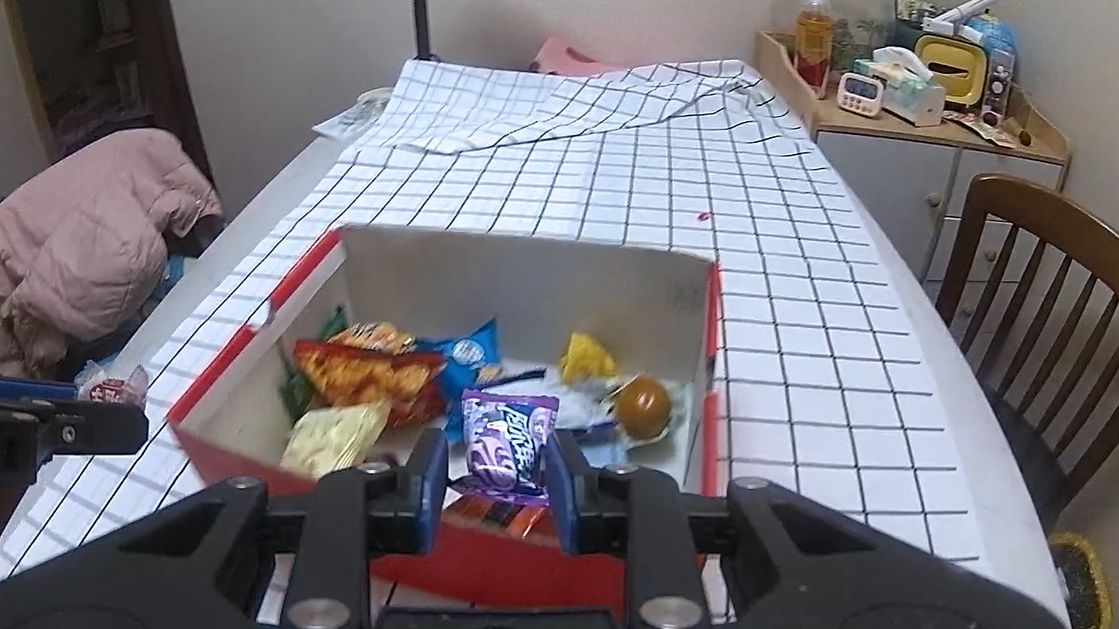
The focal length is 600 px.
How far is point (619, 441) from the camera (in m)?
0.363
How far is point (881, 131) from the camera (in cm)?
78.3
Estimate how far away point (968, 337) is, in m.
0.796
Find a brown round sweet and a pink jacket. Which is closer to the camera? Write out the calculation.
Brown round sweet: at (641, 410), depth: about 37.7 cm
Pink jacket: at (70, 251), depth: about 88.3 cm
Comparison: 37.7 < 88.3
Closer to the camera: brown round sweet
